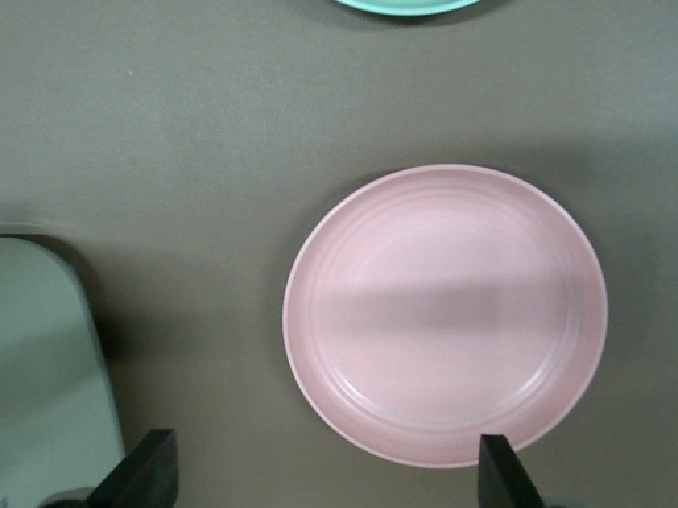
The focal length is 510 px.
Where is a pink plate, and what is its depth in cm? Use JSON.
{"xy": [446, 294], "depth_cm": 33.3}
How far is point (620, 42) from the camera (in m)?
0.293
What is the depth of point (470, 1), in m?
0.273
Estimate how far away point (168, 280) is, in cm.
33.9
